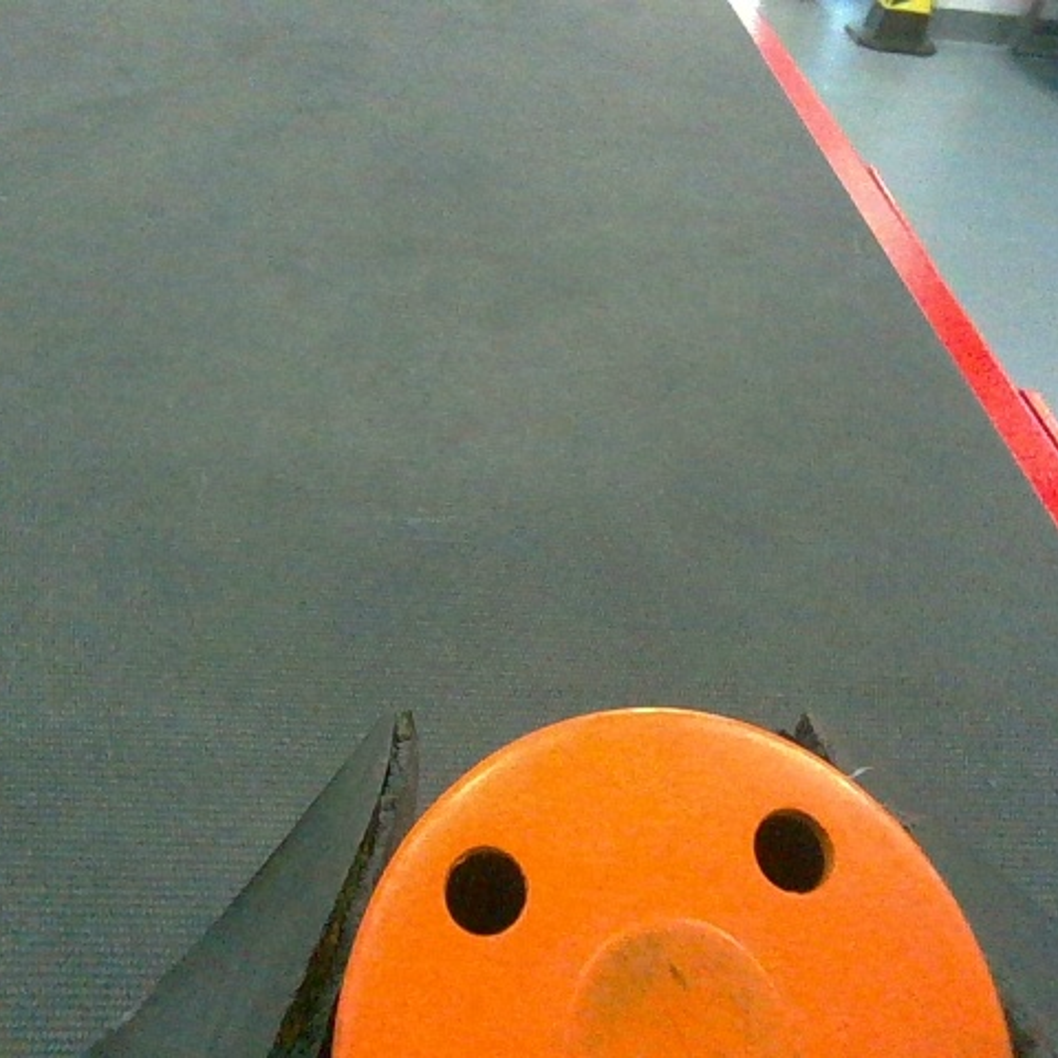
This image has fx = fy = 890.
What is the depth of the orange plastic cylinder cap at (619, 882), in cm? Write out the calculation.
Physical span ≈ 4.4 cm
Edges: (380, 882), (944, 882)
Apparent span = 944 − 380 = 564 px
Distance = focal length × physical span ÷ apparent span = 890 × 4.4 ÷ 564 = 6.9 cm
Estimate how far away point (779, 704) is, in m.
0.30
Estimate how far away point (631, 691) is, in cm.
29.4
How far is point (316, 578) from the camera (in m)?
0.31
